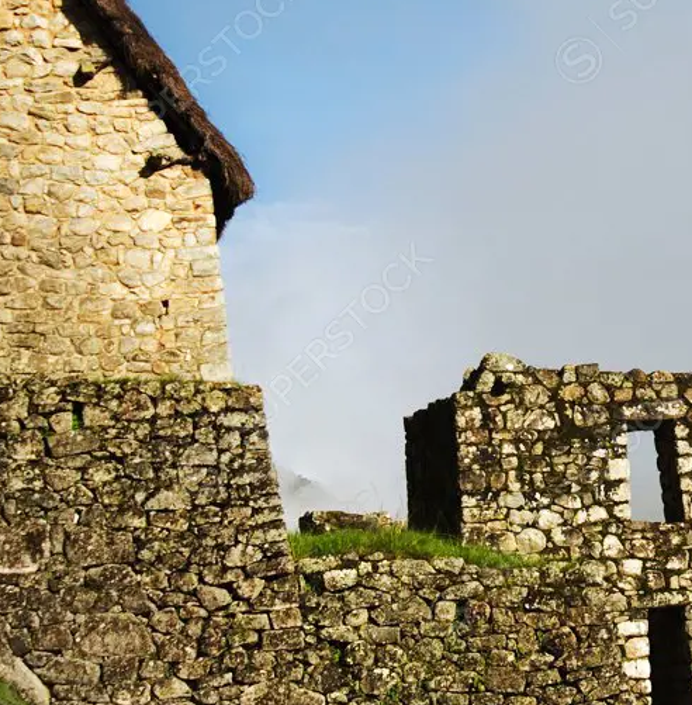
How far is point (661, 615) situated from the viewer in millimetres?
12990

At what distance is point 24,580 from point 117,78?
5.30m

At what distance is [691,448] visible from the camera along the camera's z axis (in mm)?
13193

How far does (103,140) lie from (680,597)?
7340 millimetres

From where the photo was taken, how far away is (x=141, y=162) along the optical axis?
12.5 m

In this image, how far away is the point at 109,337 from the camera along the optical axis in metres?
12.0

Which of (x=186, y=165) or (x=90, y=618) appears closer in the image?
(x=90, y=618)

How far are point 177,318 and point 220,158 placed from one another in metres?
1.68

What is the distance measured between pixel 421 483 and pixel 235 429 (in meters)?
3.46

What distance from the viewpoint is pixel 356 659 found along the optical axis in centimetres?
1074

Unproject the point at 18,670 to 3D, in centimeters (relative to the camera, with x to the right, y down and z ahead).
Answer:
(-258, 251, 982)

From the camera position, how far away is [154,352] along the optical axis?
12.1m

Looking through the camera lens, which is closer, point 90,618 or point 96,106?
point 90,618

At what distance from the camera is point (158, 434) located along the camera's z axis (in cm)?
1070

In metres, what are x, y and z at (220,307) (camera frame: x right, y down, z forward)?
(-1.23, -0.44, 12.26)

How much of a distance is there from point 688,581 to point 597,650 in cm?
179

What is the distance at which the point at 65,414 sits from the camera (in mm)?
10581

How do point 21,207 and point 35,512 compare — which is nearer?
point 35,512

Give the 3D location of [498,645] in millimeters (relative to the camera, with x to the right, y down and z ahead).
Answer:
(1354, 2604, 11252)

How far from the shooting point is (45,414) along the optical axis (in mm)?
10550

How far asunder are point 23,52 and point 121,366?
3.38m
